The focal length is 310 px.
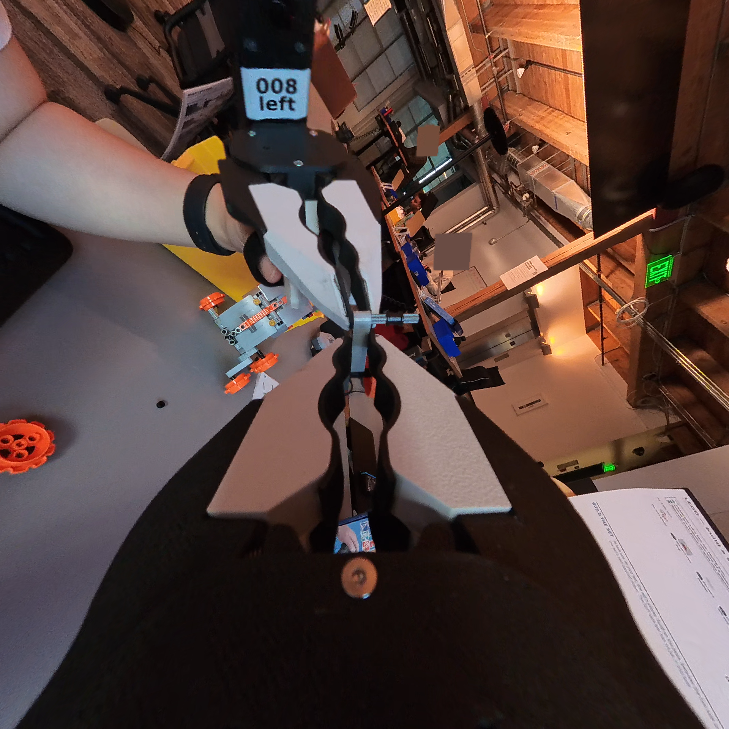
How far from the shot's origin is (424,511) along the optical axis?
67 millimetres

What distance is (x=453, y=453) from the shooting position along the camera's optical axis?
77 mm

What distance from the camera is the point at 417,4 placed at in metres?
4.965

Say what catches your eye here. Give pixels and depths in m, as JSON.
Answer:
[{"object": "axle", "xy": [399, 317], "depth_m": 0.144}, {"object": "orange gear wheel", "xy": [24, 445], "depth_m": 0.228}, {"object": "grey table", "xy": [98, 414], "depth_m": 0.285}, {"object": "beam", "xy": [360, 339], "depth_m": 0.142}]

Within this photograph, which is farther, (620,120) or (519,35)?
(519,35)

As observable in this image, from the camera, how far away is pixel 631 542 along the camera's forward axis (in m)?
0.407

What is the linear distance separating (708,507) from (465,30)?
7282mm

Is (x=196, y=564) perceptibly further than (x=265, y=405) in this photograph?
No

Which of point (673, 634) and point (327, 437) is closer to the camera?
point (327, 437)

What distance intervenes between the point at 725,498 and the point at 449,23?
725.4cm

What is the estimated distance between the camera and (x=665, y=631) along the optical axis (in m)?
0.352

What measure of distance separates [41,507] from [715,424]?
715.3cm

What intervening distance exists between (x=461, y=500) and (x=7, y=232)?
0.418 m

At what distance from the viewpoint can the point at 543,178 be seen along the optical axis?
439.4 centimetres

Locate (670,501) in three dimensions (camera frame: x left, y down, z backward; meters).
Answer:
(-0.463, 0.207, -0.463)

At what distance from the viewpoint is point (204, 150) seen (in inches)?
20.32

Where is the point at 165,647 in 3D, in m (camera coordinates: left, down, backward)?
(0.028, 0.040, -0.043)

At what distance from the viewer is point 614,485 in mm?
3659
